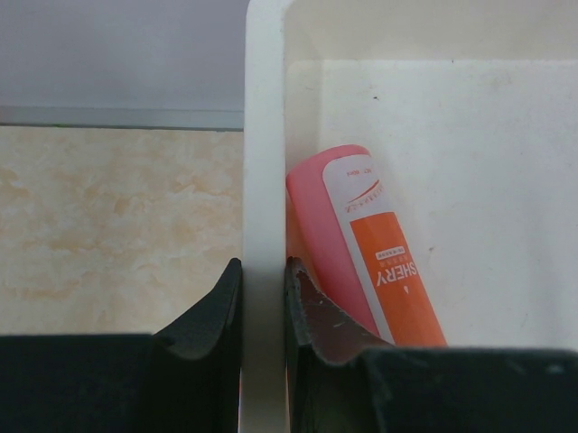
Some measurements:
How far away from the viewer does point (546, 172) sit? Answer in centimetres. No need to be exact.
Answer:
Looks like 17 centimetres.
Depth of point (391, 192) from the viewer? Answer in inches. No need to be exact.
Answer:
Looks like 6 inches.
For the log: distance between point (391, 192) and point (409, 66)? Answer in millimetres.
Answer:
Approximately 61 millimetres.
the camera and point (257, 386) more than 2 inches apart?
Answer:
yes
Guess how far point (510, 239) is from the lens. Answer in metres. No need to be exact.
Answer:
Its depth is about 0.16 metres.
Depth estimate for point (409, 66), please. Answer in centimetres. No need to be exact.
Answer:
It's 18 centimetres away.
